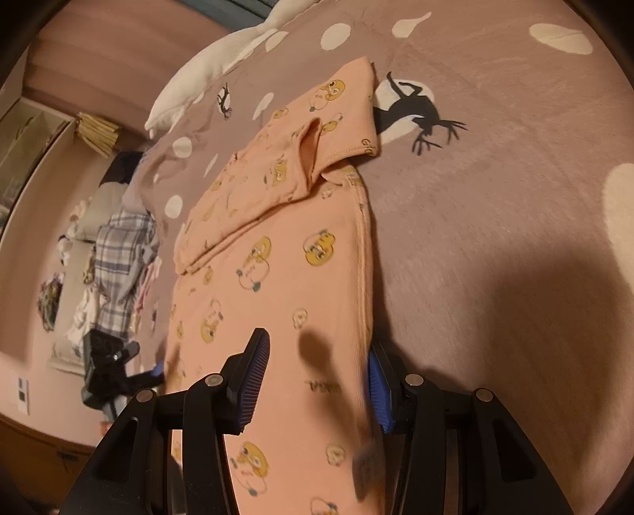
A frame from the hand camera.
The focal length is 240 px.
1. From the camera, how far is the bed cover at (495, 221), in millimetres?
81
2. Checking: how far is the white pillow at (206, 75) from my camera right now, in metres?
0.501
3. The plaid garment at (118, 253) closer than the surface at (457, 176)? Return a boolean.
False
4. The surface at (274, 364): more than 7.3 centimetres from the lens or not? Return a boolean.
True
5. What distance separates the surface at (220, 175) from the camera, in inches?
15.1
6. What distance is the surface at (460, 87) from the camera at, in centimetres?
10.7
